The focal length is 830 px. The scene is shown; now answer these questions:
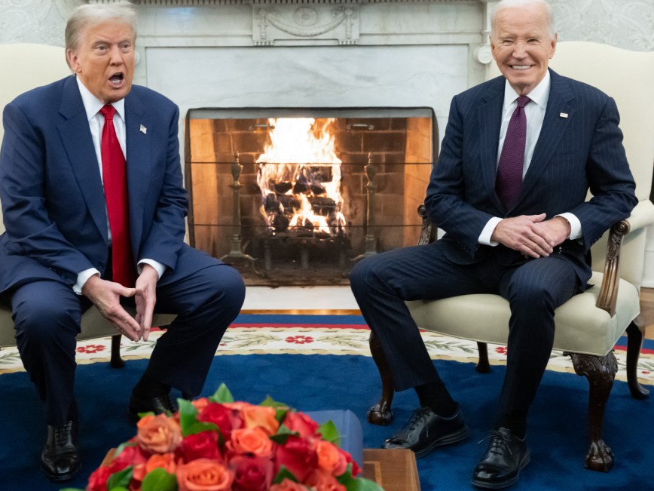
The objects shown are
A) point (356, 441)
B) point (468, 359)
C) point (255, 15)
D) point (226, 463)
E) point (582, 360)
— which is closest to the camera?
point (226, 463)

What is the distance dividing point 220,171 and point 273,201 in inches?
12.3

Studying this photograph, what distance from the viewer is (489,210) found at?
2.44m

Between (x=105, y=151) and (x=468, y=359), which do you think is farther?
(x=468, y=359)

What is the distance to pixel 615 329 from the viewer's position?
223 centimetres

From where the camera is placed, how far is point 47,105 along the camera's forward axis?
2337 millimetres

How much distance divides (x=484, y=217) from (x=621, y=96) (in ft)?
2.26

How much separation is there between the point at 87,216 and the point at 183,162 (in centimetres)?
199

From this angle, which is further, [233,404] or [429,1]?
[429,1]

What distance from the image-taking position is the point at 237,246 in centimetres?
433

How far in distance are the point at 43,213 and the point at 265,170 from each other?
205 centimetres

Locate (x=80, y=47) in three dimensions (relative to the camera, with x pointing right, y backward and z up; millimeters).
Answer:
(-696, -2319, 559)

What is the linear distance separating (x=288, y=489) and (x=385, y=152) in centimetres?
330

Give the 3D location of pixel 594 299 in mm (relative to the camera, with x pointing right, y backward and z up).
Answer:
(721, -2259, -146)

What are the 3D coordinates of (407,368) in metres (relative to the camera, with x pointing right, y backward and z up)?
(0.23, -2.34, -0.35)

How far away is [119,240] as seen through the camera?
7.77 feet

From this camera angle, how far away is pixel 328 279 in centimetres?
428

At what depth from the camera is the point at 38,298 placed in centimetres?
212

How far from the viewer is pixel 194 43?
411 cm

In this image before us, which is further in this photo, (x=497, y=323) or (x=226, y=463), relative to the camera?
(x=497, y=323)

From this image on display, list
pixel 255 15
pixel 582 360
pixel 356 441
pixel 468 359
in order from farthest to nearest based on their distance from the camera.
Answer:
pixel 255 15 > pixel 468 359 > pixel 582 360 > pixel 356 441

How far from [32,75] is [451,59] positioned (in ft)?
7.07

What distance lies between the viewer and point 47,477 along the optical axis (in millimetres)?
2205
